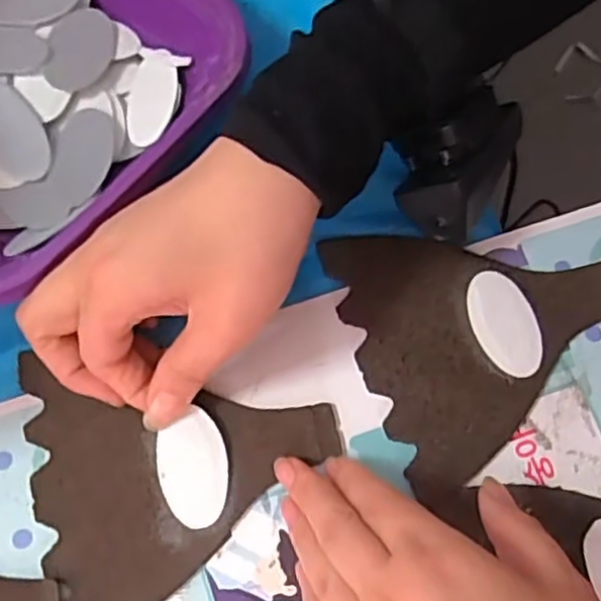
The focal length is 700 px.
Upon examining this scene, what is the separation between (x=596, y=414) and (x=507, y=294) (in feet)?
0.218

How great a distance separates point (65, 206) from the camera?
32.9cm

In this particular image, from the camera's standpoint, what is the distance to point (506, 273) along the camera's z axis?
1.041 ft

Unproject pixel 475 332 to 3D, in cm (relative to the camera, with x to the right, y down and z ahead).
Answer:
(7.9, 1.5, 30.9)

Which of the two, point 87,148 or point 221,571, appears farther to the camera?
point 87,148

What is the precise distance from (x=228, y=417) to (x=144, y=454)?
0.122 feet

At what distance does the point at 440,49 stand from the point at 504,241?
0.305ft

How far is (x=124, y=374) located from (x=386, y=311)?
114mm

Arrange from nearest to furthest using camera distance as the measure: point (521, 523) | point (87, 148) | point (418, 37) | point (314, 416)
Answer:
point (521, 523) → point (418, 37) → point (314, 416) → point (87, 148)

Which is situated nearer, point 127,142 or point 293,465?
point 293,465

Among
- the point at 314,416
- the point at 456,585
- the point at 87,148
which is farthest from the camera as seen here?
the point at 87,148

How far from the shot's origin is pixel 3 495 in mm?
295

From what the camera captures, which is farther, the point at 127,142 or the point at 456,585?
the point at 127,142

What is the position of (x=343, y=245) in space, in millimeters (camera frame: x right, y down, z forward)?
(21, -24, 327)

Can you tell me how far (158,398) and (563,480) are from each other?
0.172m

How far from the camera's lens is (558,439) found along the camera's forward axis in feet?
0.952

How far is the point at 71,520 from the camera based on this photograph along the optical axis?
11.30 inches

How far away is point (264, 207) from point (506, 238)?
0.129m

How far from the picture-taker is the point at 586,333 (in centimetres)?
30.7

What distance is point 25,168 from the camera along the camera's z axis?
0.340 m

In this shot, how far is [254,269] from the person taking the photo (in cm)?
25.9

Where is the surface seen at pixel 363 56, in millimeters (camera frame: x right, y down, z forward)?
(23, -85, 262)

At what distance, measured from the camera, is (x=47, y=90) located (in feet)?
1.139
